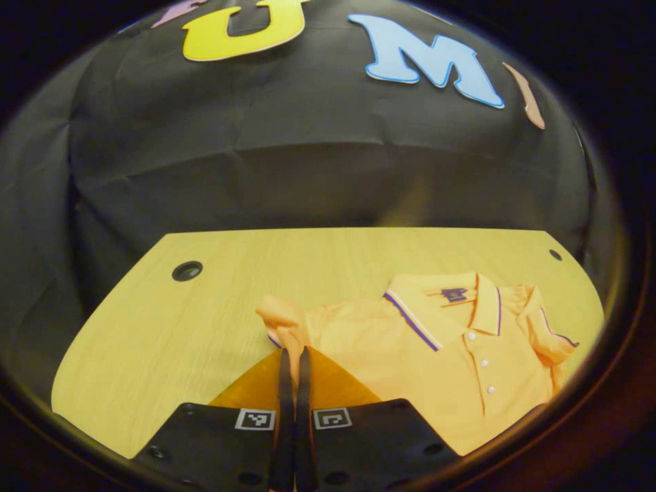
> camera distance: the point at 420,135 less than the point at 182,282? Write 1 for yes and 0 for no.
0
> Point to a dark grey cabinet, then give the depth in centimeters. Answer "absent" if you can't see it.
absent
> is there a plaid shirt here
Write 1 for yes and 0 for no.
0
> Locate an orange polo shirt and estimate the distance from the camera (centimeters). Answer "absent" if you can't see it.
436,355, 18.8 cm
